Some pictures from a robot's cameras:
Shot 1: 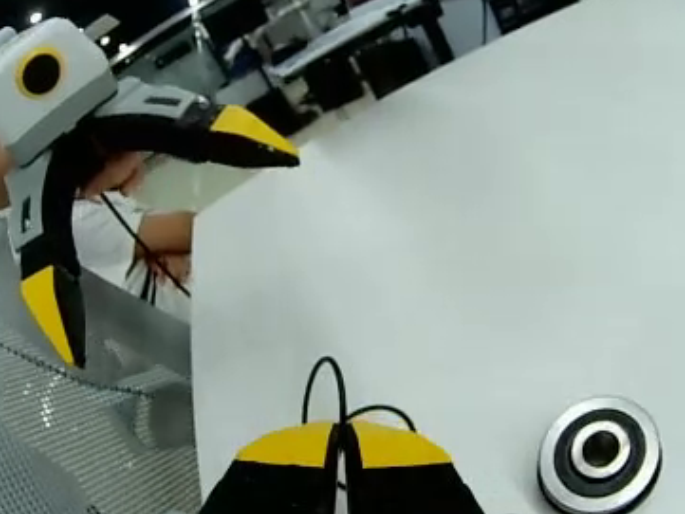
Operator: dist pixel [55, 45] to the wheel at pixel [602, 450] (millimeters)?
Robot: Around 296 mm
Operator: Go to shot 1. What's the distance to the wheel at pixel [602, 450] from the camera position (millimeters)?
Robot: Around 95 mm
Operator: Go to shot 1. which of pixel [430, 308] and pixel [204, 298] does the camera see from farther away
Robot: Pixel [204, 298]
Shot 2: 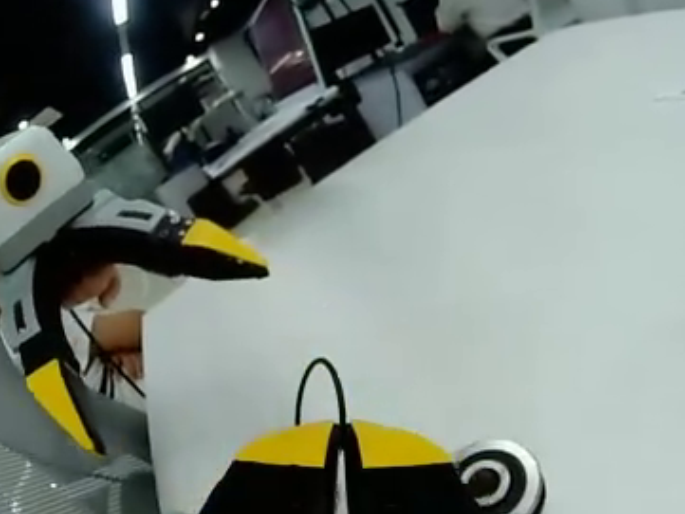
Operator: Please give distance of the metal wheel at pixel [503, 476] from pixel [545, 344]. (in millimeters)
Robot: Around 85 mm
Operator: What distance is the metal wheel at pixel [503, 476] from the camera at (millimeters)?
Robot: Around 122 mm
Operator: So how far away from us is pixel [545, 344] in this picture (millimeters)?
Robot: Around 184 mm
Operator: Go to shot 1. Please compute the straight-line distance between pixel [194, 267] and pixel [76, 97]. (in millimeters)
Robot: Around 237 mm
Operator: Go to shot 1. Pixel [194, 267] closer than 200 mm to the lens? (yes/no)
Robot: No
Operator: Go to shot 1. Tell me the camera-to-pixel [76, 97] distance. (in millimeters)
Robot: Around 175 mm
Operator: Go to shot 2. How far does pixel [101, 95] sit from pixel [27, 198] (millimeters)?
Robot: Around 4924 mm
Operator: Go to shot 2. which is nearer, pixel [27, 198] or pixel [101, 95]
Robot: Pixel [27, 198]
